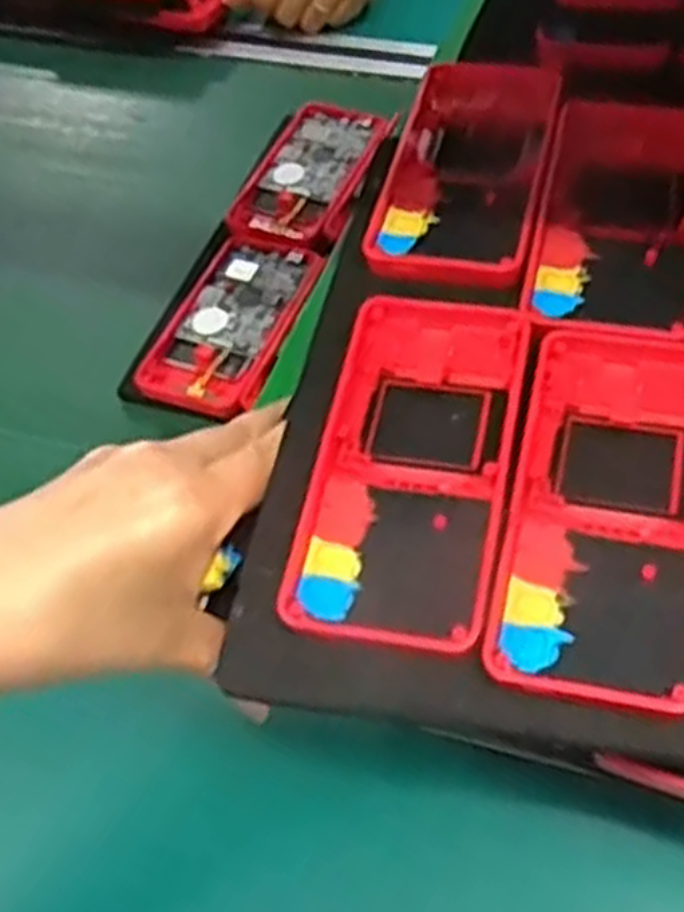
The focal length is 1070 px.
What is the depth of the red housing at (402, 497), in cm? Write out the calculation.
Endpoints: (439, 303), (372, 643)
True span ≈ 11.4 cm
Span in the image = √((439 - 372)² + (643 - 303)²) = 347 px
Distance = focal length · true span / span in the image = 1070 · 11.4 / 347 = 35.2 cm
